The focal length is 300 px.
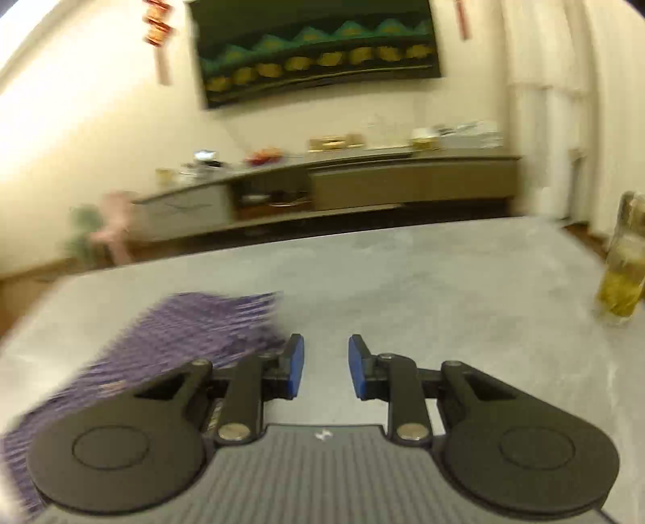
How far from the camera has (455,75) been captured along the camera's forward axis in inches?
53.41

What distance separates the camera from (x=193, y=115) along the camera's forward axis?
1584 mm

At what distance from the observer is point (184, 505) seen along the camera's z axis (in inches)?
1.47

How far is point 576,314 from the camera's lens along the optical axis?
259 mm

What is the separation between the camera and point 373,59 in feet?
4.268

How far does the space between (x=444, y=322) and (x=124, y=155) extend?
231.9 centimetres

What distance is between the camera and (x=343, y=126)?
1597mm

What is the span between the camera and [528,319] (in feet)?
0.847

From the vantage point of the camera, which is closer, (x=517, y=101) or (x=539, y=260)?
(x=539, y=260)

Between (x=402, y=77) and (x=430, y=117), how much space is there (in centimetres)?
29.8

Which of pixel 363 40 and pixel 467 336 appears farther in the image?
pixel 363 40

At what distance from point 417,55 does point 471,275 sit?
1.594m

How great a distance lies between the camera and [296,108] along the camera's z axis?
1.563 m

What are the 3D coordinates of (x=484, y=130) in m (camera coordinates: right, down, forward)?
(0.913, -0.859, 1.407)

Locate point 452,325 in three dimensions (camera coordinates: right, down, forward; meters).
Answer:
(0.117, 0.041, 0.258)

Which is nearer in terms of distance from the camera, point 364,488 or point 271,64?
point 364,488

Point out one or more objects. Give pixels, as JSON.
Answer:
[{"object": "low sideboard", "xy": [363, 186]}, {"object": "garment", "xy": [169, 347]}]

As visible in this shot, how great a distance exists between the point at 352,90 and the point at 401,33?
1.505 feet
